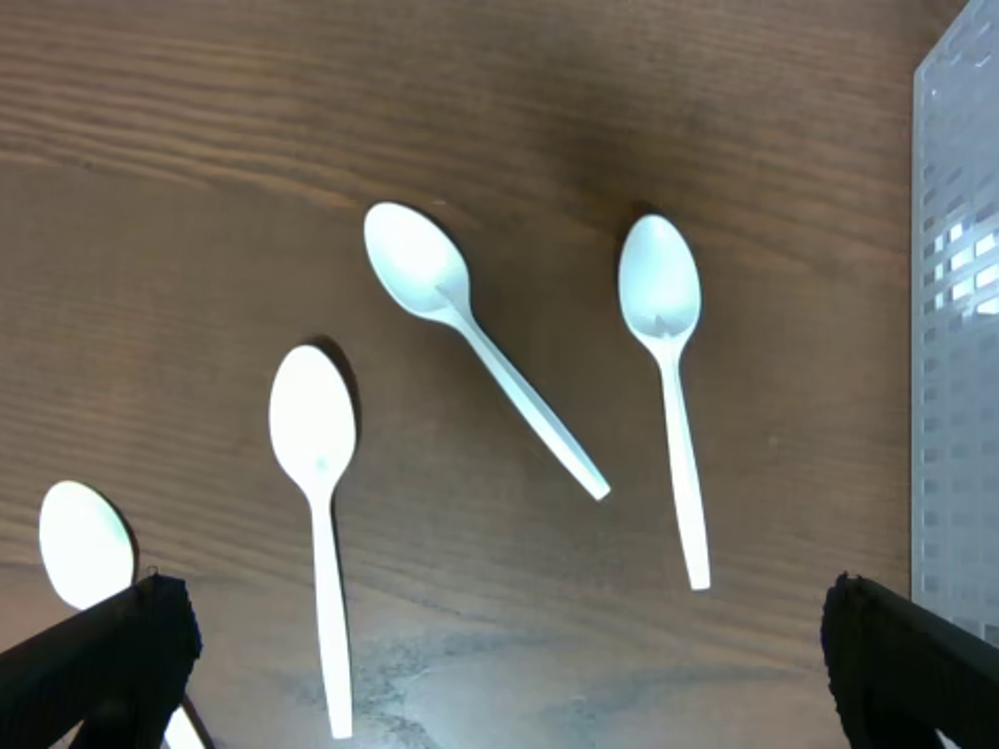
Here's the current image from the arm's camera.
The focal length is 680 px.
(1) What is the fingertip distance to the white utensil handle at 529,404, in millimetres? Reply in plain English.
Solution: I estimate 217 millimetres.
(2) right shift needed to reach the spoon at 658,273? Answer yes or no.
Solution: Yes
(3) Report the distance the spoon at 658,273 lies ahead of the fingertips along the gripper's heading. Give it in millimetres. Reply in plain English.
Solution: That'd be 231 millimetres.
